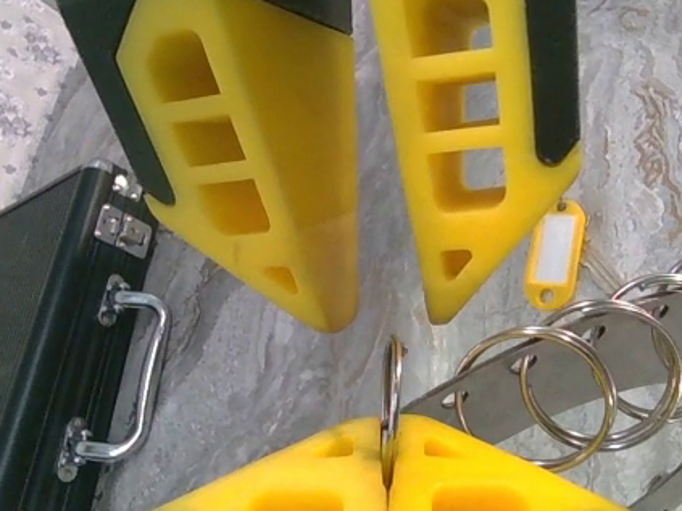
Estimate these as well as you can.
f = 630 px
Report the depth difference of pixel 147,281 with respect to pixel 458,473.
My estimate is 38.6 cm.

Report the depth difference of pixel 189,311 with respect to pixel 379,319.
My estimate is 10.3 cm.

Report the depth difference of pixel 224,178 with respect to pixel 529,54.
My estimate is 2.2 cm.

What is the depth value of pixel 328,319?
It's about 11.2 cm away.

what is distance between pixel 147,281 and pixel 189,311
Somewhere around 6.4 cm.

